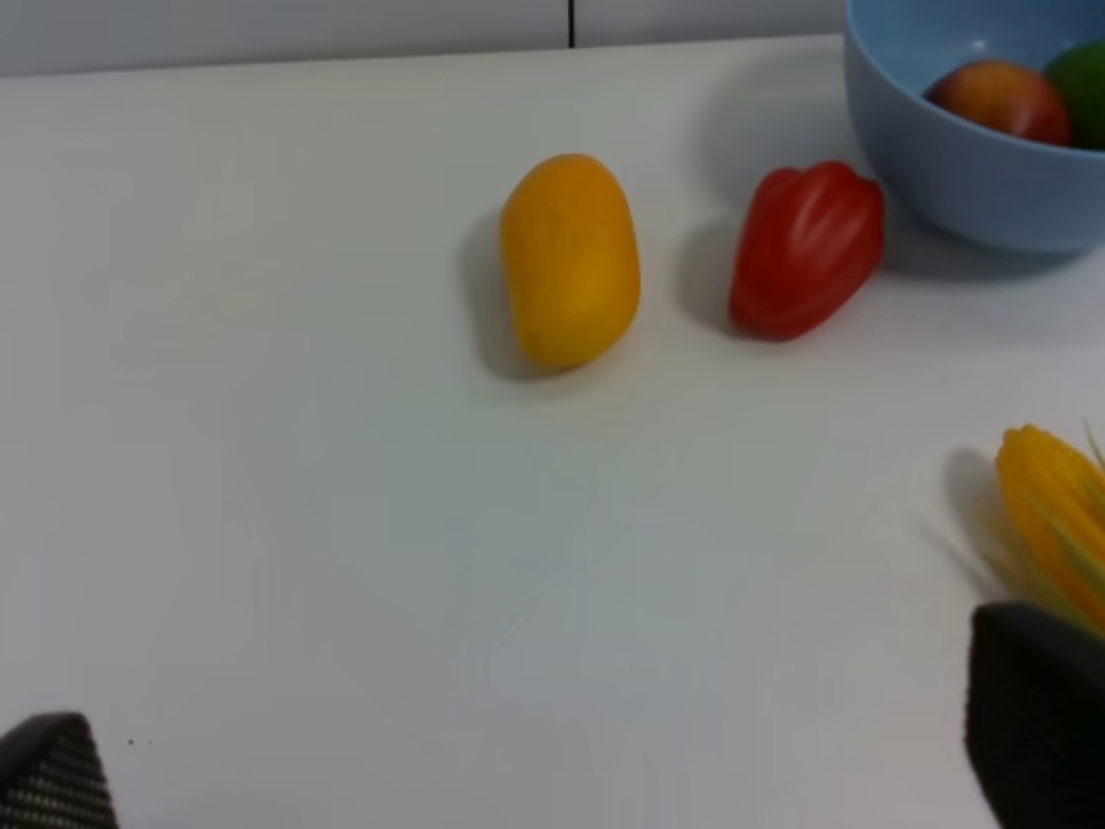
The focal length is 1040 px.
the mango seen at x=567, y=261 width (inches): 2.1
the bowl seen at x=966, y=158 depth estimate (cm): 40.7
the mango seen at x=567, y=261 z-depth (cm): 39.5
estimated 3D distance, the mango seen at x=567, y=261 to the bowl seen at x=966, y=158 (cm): 16.0
